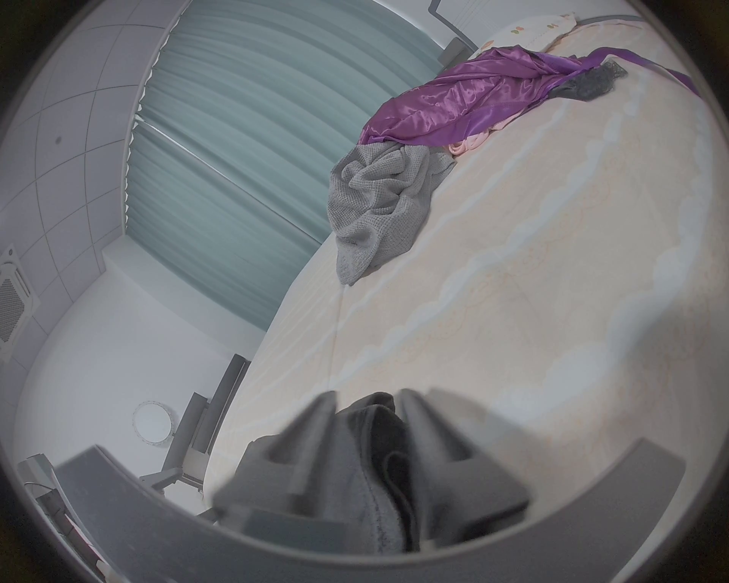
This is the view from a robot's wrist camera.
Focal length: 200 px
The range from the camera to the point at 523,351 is 6.5cm.
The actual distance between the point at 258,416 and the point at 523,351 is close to 42.0cm.
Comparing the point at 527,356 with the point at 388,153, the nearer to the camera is the point at 527,356.
